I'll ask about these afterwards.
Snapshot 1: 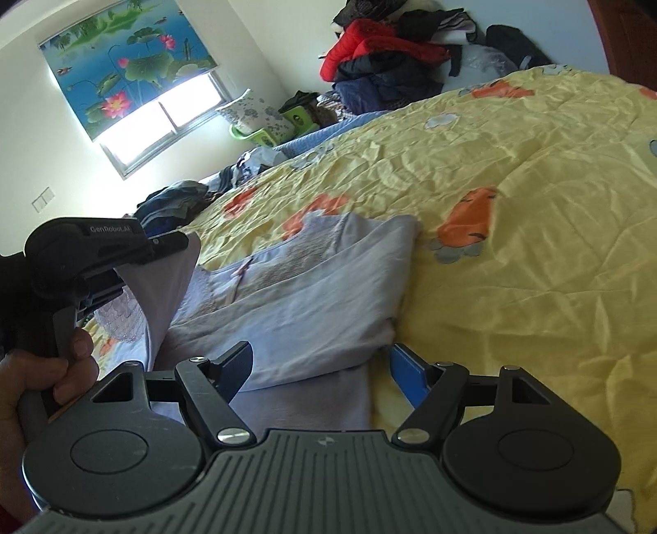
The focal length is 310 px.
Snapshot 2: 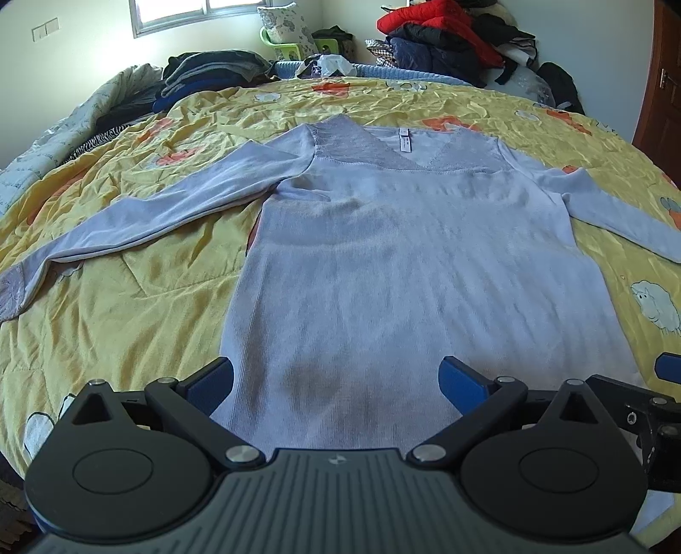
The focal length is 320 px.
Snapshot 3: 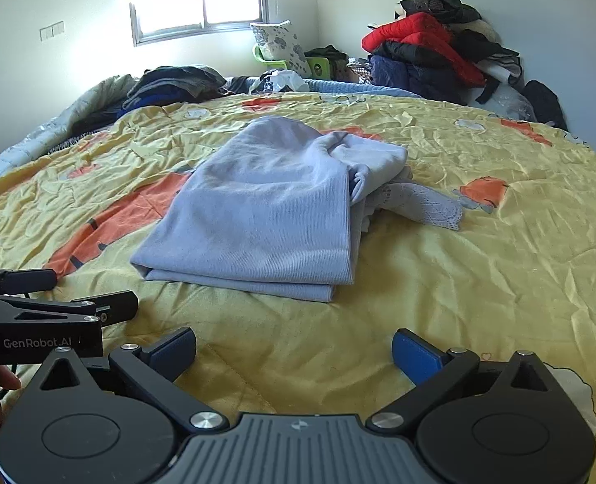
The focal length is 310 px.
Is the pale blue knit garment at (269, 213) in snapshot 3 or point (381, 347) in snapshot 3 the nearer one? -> point (381, 347) in snapshot 3
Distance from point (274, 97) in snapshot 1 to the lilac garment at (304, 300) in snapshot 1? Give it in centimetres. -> 279.6 centimetres
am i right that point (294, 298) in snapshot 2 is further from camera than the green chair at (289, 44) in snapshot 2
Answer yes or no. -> no
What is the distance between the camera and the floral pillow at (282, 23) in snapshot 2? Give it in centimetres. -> 160.0 centimetres
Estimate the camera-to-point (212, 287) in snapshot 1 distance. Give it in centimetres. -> 35.8 centimetres
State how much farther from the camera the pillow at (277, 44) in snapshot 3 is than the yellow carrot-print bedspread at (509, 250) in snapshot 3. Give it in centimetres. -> 169.7 centimetres
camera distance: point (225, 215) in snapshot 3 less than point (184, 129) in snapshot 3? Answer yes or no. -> yes
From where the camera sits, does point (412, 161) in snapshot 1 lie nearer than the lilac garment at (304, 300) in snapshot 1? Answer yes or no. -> no
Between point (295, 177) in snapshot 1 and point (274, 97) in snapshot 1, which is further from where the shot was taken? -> point (274, 97) in snapshot 1
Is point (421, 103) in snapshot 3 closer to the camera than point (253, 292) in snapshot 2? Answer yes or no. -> no
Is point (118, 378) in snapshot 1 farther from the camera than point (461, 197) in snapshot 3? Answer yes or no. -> no
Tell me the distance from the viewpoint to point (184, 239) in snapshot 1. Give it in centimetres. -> 21.5 centimetres
